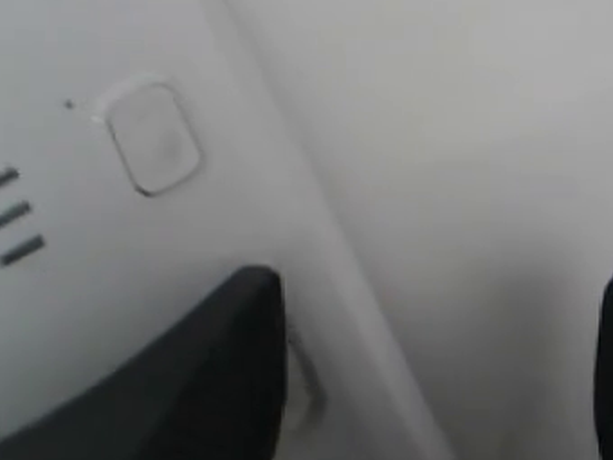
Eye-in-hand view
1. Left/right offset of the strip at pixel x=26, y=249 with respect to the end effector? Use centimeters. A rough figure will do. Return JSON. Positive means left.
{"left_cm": 6}
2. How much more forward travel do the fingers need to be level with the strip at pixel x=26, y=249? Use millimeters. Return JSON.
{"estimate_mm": 20}
